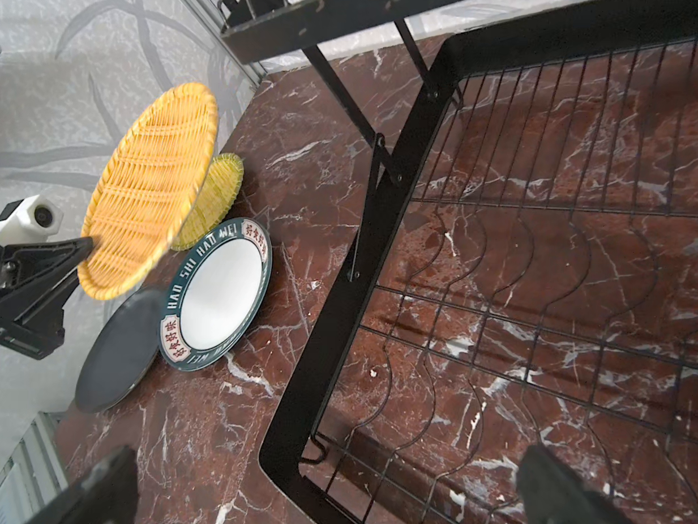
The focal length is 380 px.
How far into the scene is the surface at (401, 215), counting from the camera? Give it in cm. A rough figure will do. 37 cm
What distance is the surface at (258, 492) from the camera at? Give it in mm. 356 mm
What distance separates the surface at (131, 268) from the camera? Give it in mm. 272 mm
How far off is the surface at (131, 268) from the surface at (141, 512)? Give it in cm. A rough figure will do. 30 cm
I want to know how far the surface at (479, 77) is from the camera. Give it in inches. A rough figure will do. 17 in
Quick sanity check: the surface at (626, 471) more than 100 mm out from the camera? Yes
